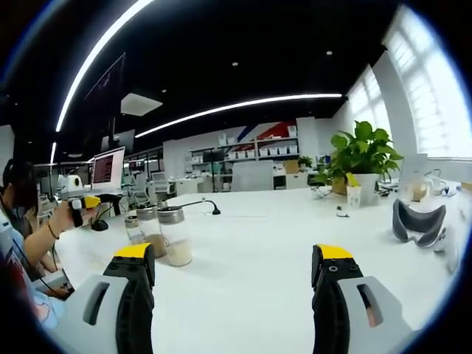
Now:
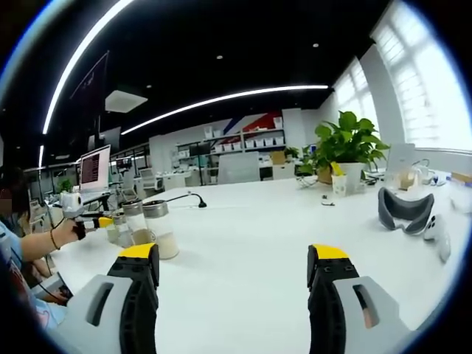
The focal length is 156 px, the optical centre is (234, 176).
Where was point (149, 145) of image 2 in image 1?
[163, 149]
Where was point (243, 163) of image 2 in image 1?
[256, 171]
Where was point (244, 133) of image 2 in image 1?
[258, 141]
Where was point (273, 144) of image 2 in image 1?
[287, 153]
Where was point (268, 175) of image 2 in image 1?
[280, 184]
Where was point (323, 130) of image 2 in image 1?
[339, 141]
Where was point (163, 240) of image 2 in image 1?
[177, 246]
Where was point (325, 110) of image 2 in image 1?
[339, 120]
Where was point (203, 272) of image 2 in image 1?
[218, 281]
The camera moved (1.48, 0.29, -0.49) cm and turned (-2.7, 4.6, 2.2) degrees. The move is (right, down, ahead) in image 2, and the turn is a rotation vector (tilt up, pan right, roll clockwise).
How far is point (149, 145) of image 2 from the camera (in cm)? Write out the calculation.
Same point in image 1: (163, 149)
Lens distortion: too large to triangulate
Estimated depth ≈ 521.2 cm
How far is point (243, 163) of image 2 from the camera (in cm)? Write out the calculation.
Same point in image 1: (256, 171)
Lens distortion: small
Corrected for the turn = (256, 171) rotated by (2.7, -4.6, -2.2) degrees = (243, 163)
Disparity in x = 243 − 243 = 0 px, too small to triangulate
Estimated depth ≈ 160.6 cm
